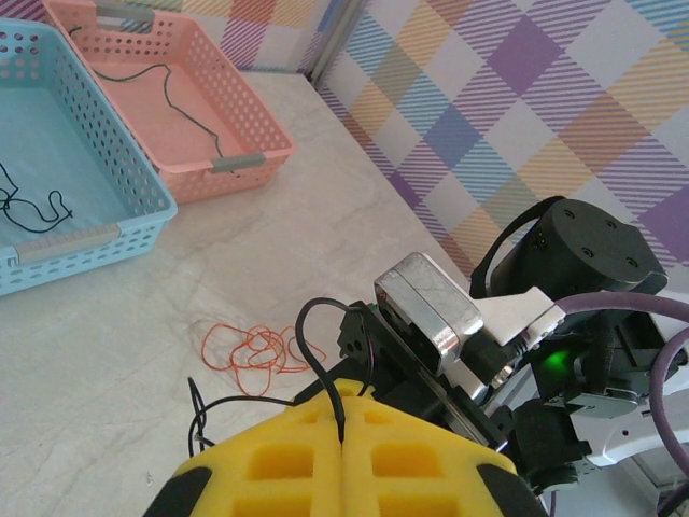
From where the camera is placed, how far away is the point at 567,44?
63.4cm

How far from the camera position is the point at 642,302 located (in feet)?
0.568

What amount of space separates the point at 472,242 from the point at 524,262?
24.38 inches

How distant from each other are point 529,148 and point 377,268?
33.5 centimetres

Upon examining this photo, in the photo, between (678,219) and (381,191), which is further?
(381,191)

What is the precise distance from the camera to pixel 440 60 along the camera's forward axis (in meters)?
0.770

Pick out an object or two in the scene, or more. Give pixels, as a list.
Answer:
- black cable (299,329)
- orange-red cable (253,347)

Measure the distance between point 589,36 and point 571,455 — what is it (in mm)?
576

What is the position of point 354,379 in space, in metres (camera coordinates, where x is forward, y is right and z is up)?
(0.211, 0.008, -0.060)

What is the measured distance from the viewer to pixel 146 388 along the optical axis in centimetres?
39.3

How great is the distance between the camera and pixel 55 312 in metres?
0.391

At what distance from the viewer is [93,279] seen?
426 millimetres

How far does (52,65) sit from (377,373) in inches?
21.52

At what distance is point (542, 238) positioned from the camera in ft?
0.711

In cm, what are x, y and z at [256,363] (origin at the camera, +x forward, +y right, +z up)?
(46.5, -9.0, -11.4)

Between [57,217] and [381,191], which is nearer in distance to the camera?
[57,217]

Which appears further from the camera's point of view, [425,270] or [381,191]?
[381,191]

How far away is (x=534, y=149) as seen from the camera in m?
0.704
